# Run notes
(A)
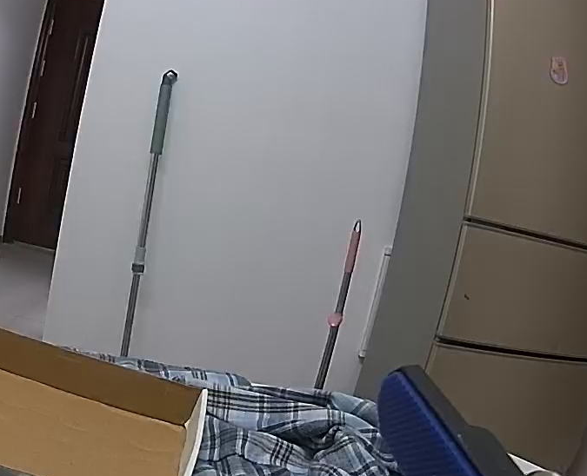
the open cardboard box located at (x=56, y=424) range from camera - 0.37 m.
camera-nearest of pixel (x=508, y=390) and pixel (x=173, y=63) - Pixel (x=508, y=390).
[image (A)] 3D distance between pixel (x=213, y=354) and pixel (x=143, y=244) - 0.38 m.
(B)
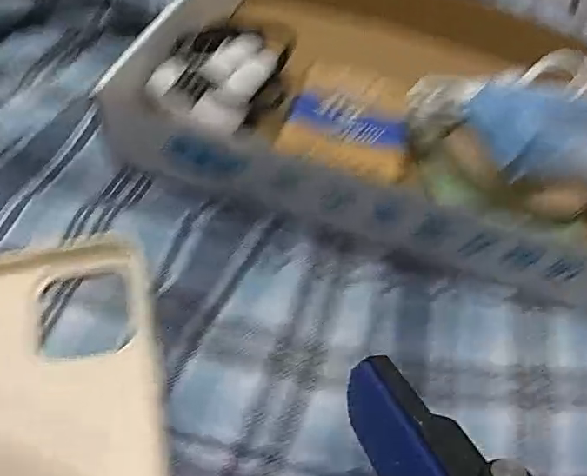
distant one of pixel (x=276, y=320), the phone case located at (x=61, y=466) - Pixel (x=276, y=320).
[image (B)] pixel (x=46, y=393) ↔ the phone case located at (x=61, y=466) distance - 0.03 m.
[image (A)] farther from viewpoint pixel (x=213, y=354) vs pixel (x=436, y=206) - Pixel (x=213, y=354).
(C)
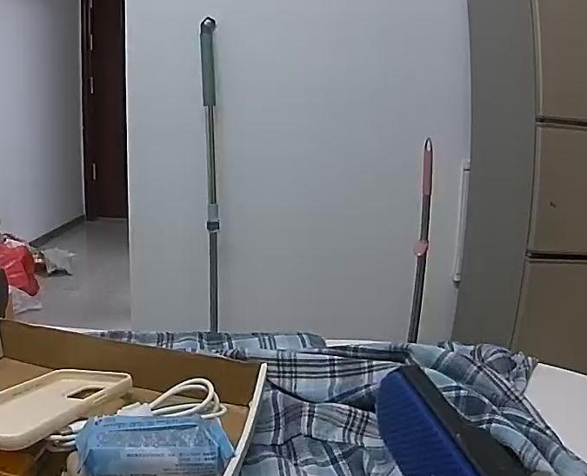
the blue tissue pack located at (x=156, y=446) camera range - 0.26 m.
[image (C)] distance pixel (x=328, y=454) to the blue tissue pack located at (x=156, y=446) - 0.13 m.
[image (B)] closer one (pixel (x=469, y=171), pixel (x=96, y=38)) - Pixel (x=469, y=171).
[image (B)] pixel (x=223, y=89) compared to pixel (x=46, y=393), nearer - Pixel (x=46, y=393).
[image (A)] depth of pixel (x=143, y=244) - 1.44 m.
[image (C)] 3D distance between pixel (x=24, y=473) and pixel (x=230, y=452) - 0.12 m.
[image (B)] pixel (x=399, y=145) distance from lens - 0.23 m.
